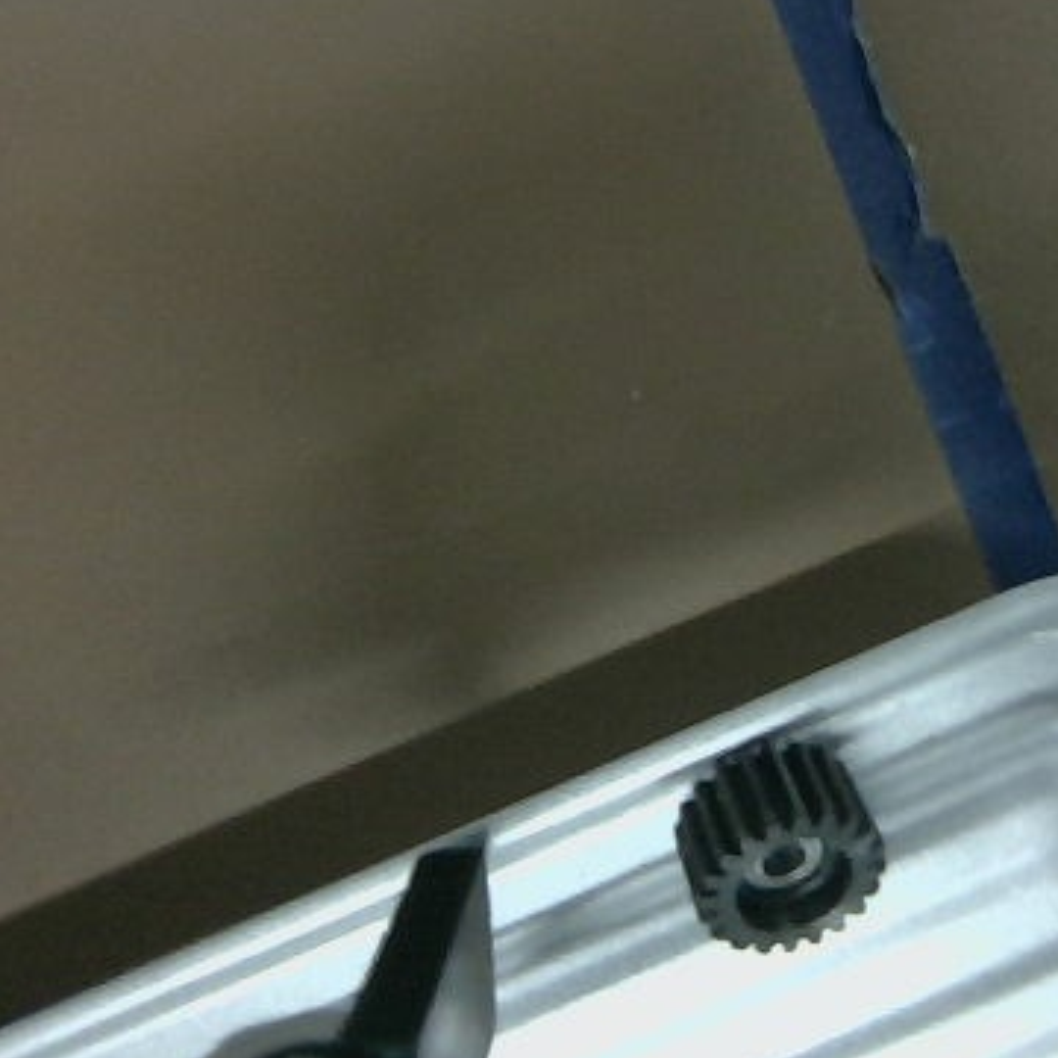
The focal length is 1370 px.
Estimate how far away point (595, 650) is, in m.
0.166
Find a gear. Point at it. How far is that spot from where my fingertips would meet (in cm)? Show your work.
Where the fingertips would meet: at (800, 906), depth ~ 16.0 cm
Gear: at (783, 847), depth ~ 15.2 cm
Ahead = object depth - fingertip depth = 15.2 - 16.0 = -0.8 cm
Right of the fingertips ~ -0.2 cm
Down from the fingertips ~ -0.9 cm
Total distance = sqrt(ahead**2 + right**2 + down**2) = sqrt((-0.8)**2 + (-0.2)**2 + (-0.9)**2) = 1.2 cm
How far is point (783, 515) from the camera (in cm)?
16.6
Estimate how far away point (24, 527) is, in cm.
16.5
